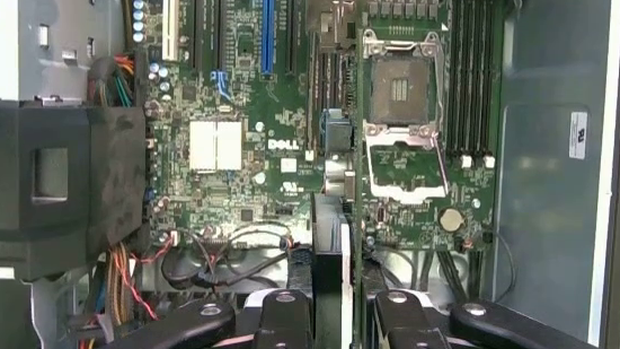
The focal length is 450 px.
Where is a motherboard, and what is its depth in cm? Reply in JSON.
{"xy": [265, 111], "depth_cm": 38.6}
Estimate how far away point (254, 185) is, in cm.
38.9
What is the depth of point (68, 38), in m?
0.29
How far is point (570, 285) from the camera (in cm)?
27.6
